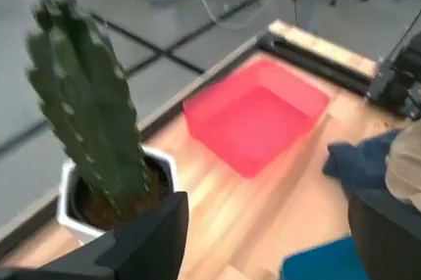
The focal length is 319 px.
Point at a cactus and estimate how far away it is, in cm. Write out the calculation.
Pixel: (87, 101)
Edges: (49, 121), (128, 87)
Apparent span = √((128 − 49)² + (121 − 87)²) = 86 px
True span ≈ 6.1 cm
Depth = focal length × true span / apparent span = 319 × 6.1 / 86 = 22.6 cm
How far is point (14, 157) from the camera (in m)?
1.57
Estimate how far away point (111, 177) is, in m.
0.30
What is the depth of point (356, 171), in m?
0.55
